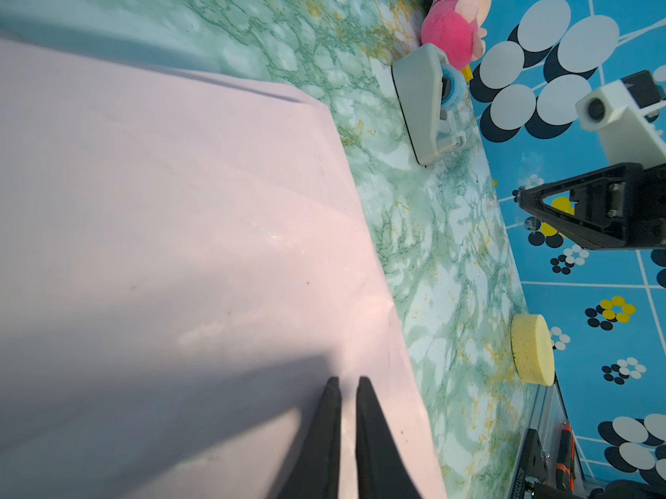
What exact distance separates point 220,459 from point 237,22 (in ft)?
0.724

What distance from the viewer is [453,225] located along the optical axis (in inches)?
14.23

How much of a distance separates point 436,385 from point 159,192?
0.287 m

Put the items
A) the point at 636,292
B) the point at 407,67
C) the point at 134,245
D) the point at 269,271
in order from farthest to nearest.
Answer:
the point at 636,292
the point at 407,67
the point at 269,271
the point at 134,245

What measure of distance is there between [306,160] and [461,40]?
1.239 feet

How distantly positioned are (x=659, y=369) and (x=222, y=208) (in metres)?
0.749

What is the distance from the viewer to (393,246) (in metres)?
0.263

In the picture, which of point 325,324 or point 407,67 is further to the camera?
point 407,67

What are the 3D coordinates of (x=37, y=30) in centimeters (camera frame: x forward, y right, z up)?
(11.5, -12.1, 8.4)

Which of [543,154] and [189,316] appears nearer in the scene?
[189,316]

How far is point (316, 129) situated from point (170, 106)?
0.054 metres

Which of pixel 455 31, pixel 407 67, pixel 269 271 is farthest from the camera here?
pixel 455 31

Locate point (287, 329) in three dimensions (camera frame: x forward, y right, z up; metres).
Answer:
(0.090, -0.014, -0.023)

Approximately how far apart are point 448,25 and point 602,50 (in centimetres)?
30.0

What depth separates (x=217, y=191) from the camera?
0.077 m

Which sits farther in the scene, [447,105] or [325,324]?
[447,105]

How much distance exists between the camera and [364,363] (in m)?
0.113

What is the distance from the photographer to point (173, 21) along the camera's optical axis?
0.501 ft

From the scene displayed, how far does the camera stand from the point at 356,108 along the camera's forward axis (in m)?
0.257

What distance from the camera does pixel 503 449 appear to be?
353 millimetres

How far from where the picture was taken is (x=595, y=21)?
0.410 metres

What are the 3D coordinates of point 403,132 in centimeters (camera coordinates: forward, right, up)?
(30.9, 8.2, 12.5)

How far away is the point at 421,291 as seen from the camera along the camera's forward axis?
0.283 m
